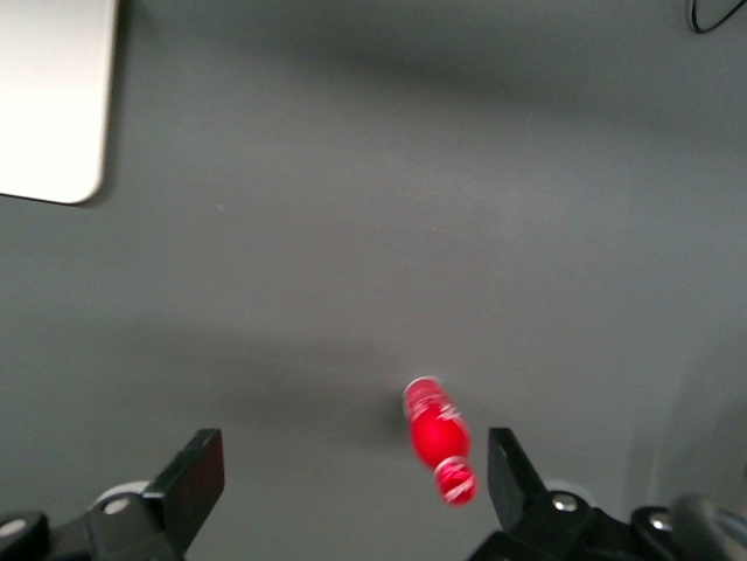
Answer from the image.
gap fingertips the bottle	9.8 inches
